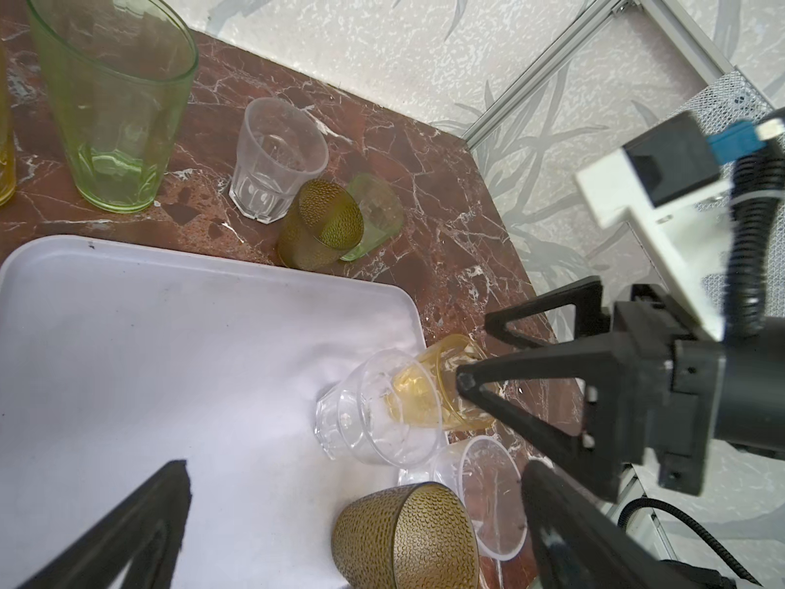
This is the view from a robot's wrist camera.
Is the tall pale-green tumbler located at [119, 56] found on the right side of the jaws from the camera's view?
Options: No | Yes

No

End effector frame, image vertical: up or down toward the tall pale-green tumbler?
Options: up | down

up

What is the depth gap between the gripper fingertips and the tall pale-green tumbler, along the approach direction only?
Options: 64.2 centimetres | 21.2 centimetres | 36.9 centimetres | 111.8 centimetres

21.2 centimetres

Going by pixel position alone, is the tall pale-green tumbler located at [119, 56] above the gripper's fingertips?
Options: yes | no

yes

